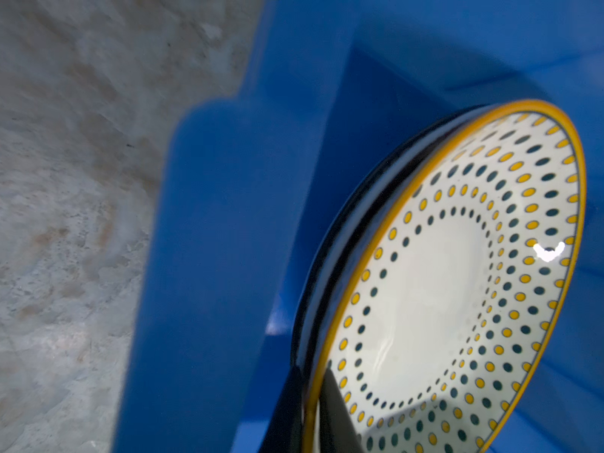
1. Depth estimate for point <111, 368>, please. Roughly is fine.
around 13 cm
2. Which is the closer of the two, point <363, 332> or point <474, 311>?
point <363, 332>
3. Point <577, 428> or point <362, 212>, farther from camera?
point <577, 428>
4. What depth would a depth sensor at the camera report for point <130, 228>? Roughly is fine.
around 12 cm
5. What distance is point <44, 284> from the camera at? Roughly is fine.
around 11 cm
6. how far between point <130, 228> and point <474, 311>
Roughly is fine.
around 22 cm
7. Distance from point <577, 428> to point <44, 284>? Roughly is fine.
around 41 cm
